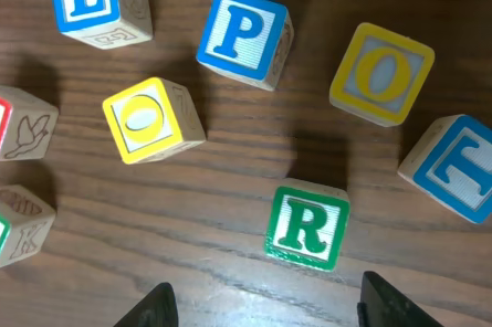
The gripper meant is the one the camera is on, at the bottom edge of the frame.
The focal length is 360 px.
Give the two-axis move, ignoring depth, that centers the gripper on the green-lettered cube at x=310, y=204. Reply in plain English.
=> In the plane perpendicular to the gripper's axis, the tool must move to align with the green-lettered cube at x=310, y=204 by 2.0 centimeters to the right and 0.3 centimeters up.
The yellowish cube at x=388, y=61: offset from the fingertips, in the hand frame? Reply in plain English.
=> Along the gripper's own axes, the yellowish cube at x=388, y=61 is offset from the fingertips by 4.7 centimeters to the right, 5.6 centimeters up and 6.5 centimeters forward.
Is the gripper lined up with the light-wood cube at x=149, y=111 to within 3 centimeters? Return a boolean.
=> False
Along the gripper's axis, how far is the green-lettered cube at x=310, y=204 ahead of the jaws? Reply in plain English.
=> The green-lettered cube at x=310, y=204 lies ahead of the gripper tips, along the gripper axis, by 5.3 centimeters.
